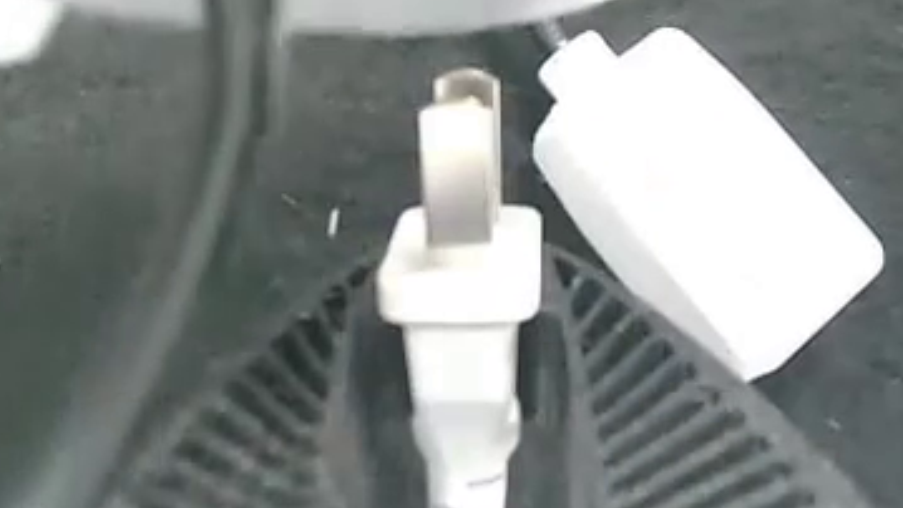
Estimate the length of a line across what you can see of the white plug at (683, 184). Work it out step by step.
Actual size ≈ 5.6 cm
Edge pixels: (558, 50), (819, 329)
Apparent size = sqrt((819 - 558)^2 + (329 - 50)^2) = 382 px
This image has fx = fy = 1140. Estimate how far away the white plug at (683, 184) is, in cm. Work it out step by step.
Depth = focal length * actual size / apparent size = 1140 * 5.6 / 382 = 16.7 cm
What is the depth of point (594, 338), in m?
0.115
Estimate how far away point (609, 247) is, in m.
0.168
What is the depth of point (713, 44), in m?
0.193
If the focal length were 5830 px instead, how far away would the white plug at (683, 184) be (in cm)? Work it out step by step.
Depth = focal length * actual size / apparent size = 5830 * 5.6 / 382 = 85.5 cm
